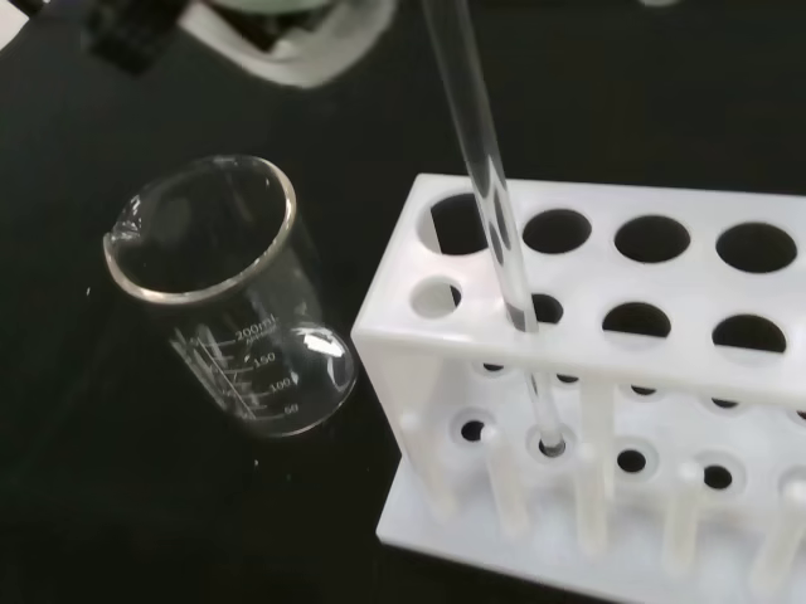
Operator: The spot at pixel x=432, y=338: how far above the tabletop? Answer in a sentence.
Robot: It's 3.3 in up.
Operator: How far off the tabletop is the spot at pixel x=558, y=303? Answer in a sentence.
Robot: Its height is 3.2 in.
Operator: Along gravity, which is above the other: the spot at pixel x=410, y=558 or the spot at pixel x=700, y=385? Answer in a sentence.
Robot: It's the spot at pixel x=700, y=385.
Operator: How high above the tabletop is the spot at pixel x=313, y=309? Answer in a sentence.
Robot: It's 2.2 in up.
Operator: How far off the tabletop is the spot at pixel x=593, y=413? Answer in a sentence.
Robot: Its height is 2.4 in.
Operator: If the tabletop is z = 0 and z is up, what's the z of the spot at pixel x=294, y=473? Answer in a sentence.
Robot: It's 0.0 in up.
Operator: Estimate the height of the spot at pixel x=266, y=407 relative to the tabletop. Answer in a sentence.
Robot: Its height is 1.2 in.
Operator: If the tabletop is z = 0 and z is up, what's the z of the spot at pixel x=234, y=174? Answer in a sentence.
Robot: It's 3.5 in up.
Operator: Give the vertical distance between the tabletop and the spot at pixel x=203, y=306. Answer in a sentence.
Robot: Its height is 3.7 in.
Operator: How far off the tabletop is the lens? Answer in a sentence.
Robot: It's 10.4 in up.
